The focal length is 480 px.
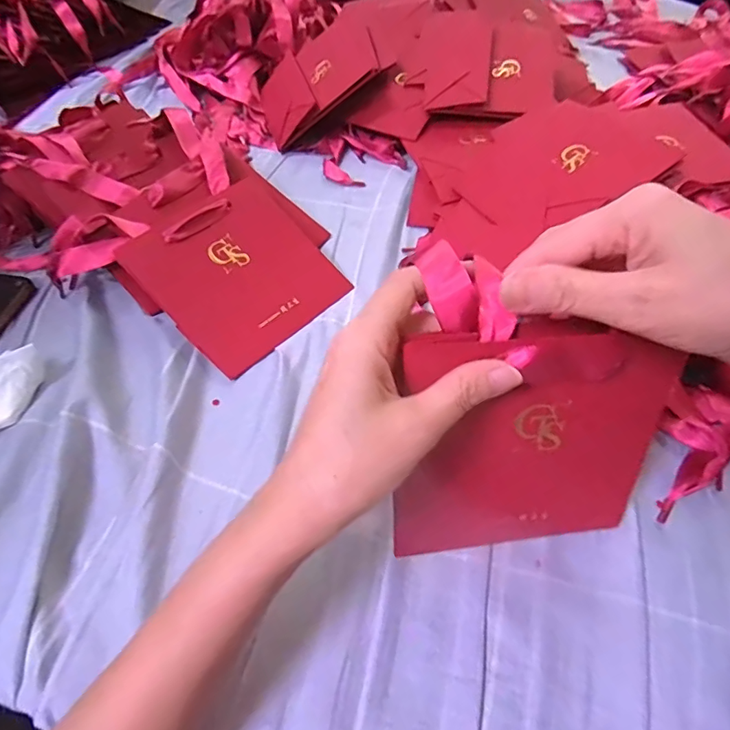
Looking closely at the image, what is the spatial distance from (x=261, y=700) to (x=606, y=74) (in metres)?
0.866

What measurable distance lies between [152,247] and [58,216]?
10.4 cm

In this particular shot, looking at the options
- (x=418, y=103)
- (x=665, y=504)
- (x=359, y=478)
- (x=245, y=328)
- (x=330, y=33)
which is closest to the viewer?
(x=359, y=478)

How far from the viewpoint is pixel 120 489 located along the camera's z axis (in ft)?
1.019

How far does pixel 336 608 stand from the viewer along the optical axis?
0.267 meters

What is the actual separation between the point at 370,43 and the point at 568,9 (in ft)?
1.531

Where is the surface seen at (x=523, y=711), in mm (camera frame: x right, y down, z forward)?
(80, 175, 240)

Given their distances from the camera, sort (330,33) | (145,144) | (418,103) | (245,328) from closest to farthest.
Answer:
(245,328), (145,144), (418,103), (330,33)

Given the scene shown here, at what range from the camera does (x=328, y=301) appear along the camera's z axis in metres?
0.414

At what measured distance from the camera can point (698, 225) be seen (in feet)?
0.568

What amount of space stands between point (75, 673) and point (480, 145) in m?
0.534

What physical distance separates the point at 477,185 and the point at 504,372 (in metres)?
0.315

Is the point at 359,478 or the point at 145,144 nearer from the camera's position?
the point at 359,478

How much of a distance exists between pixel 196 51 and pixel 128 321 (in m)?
0.472

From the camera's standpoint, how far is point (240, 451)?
0.336 meters

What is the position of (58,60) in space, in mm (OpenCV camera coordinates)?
(-437, -434, 681)

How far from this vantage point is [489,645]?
0.844ft

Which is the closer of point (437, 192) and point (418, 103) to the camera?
point (437, 192)

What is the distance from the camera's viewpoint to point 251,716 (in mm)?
239

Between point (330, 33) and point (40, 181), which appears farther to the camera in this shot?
point (330, 33)

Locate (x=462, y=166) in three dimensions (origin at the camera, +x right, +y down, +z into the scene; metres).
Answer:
(0.099, -0.202, 0.486)

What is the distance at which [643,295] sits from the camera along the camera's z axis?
17.7 cm

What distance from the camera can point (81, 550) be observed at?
0.940ft
